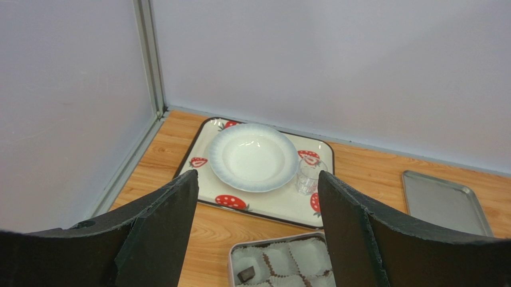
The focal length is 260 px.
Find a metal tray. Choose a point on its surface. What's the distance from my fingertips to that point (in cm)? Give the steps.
Where the fingertips would meet: at (257, 179), depth ≈ 14.9 cm
Metal tray: at (442, 202), depth ≈ 63.0 cm
Forward = object depth - fingertip depth = 63.0 - 14.9 = 48.1 cm
Right of the fingertips ≈ 45.1 cm
Down from the fingertips ≈ 12.0 cm
Total distance = sqrt(forward^2 + right^2 + down^2) = sqrt(48.1^2 + 45.1^2 + 12.0^2) = 67.0 cm
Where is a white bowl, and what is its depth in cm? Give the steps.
Location: (252, 152)
Edge pixels: (209, 157), (298, 157)
Size in pixels = 298 - 209 = 89 px
Real size ≈ 20.5 cm
Depth = focal length * real size / size in pixels = 260 * 20.5 / 89 = 59.9 cm
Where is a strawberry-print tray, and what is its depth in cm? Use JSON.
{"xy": [279, 204], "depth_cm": 56.1}
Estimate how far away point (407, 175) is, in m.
0.68
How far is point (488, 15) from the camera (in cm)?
49.8
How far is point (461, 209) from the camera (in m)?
0.62
